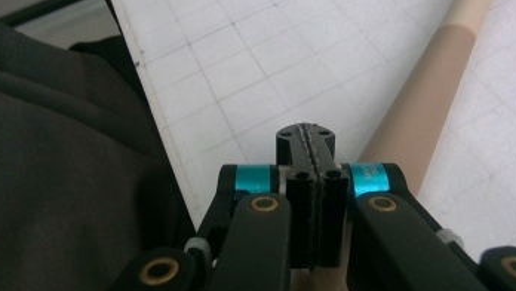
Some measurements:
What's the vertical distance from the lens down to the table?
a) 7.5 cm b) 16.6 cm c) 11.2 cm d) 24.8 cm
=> c) 11.2 cm
